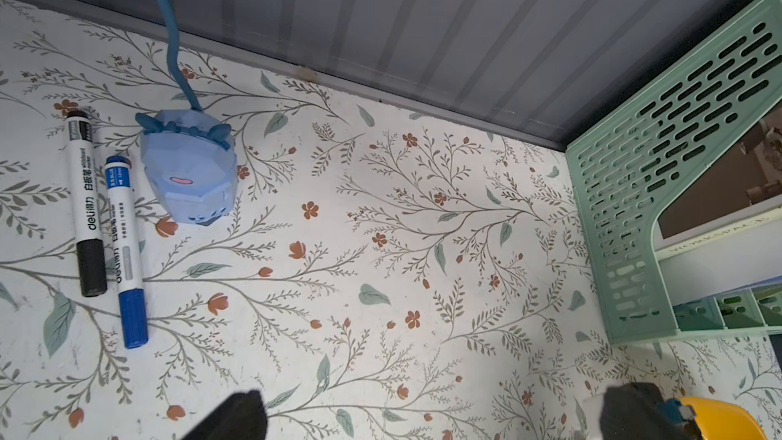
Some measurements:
need to line the fingers up with the blue marker at column 118, row 168, which way, left or right? Answer in a sentence.
In this image, the blue marker at column 118, row 168 sits on the gripper's left.

Along the approach axis, how far is the blue marker at column 118, row 168 ahead of the jaws? Answer in a sentence.
Looking down the gripper's axis, the fingertips are behind the blue marker at column 118, row 168 by 0.215 meters.

